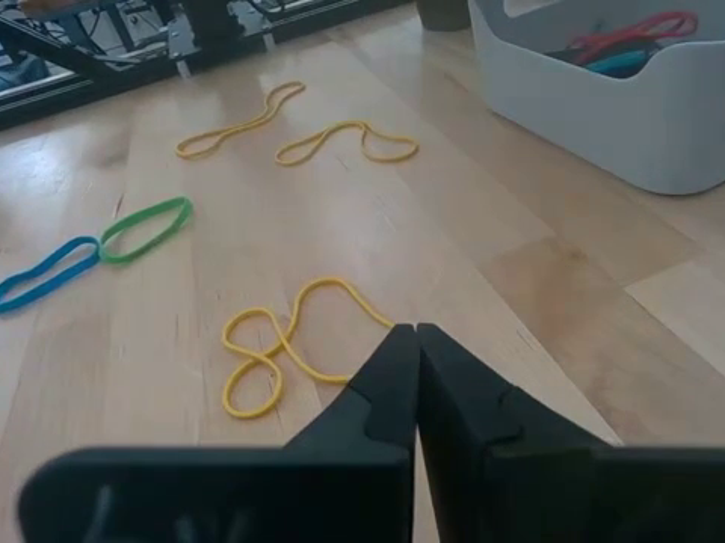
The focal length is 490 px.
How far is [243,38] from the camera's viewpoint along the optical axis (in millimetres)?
598

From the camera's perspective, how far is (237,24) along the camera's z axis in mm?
598

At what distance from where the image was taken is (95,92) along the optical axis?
595mm

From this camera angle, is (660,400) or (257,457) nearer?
(257,457)

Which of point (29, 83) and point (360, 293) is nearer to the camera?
point (360, 293)

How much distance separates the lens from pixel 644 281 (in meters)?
0.21

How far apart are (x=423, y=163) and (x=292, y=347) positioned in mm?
166

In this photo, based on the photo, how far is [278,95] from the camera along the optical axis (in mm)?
482

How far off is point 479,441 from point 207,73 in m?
0.62

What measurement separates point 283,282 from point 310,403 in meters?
0.08

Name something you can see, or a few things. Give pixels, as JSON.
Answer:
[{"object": "yellow band", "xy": [281, 343]}]

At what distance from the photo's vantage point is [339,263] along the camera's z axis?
0.27 m

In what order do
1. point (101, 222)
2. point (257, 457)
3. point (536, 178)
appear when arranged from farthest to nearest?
1. point (101, 222)
2. point (536, 178)
3. point (257, 457)

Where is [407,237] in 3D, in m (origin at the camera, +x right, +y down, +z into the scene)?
(0.025, -0.019, 0.273)

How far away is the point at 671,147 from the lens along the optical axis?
23.2 centimetres

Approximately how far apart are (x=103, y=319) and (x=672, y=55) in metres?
0.31

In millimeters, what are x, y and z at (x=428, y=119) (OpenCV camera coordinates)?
(51, -117, 378)

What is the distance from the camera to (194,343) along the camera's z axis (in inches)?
9.62
